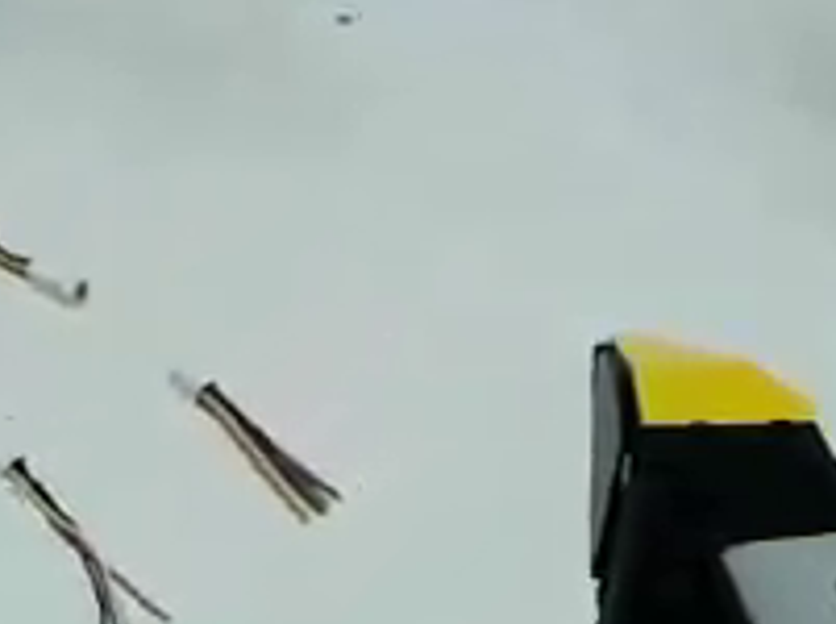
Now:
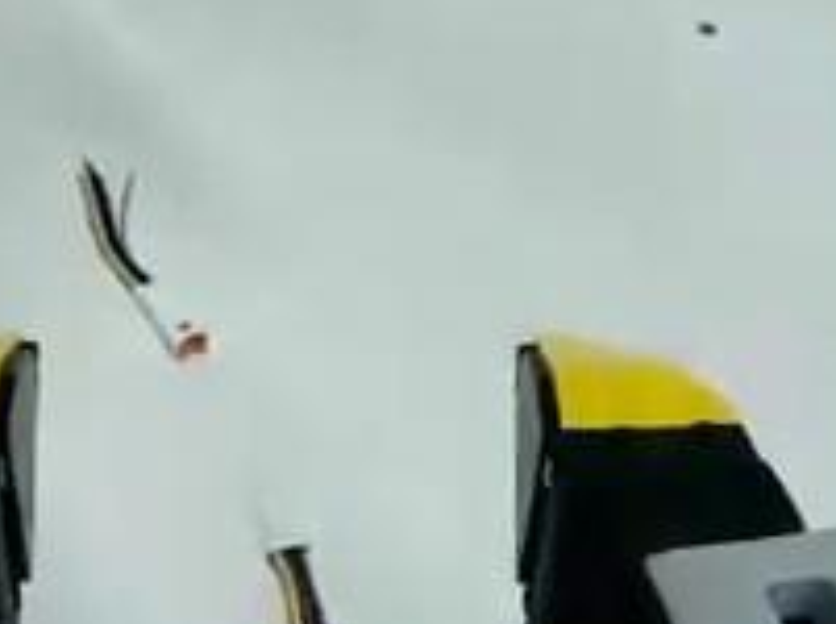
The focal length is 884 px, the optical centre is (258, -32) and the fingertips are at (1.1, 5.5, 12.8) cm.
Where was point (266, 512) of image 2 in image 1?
[178, 373]
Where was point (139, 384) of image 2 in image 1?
[55, 328]
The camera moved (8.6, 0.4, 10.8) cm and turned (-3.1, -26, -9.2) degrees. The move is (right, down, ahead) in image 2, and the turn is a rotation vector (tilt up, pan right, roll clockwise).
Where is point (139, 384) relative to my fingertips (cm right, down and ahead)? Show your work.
In image 1: (55, 328)
Lens distortion: noticeable, but triangulation still works here
Without the rotation = (55, 328) rotated by (3.1, 26, 9.2) degrees = (411, 265)
Parallax in x = 411 − 139 = 272 px
Pixels from centre = 411 − 258 = 153 px
Depth = (focal length × move right − pixels from centre × move ahead) ÷ parallax = (884 × 8.6 − 153 × 10.8) ÷ 272 = (7602.4 − 1652.4) ÷ 272 = 5950 ÷ 272 = 21.9 cm
Right of the camera ≈ -3.2 cm
Down from the camera ≈ 11.3 cm
Offset = (right, down, depth) − fingertips = (-3.2, 11.3, 21.9) − (1.1, 5.5, 12.8) = (-4.3, 5.8, 9.1) cm
Is that point where the fingertips would close? no
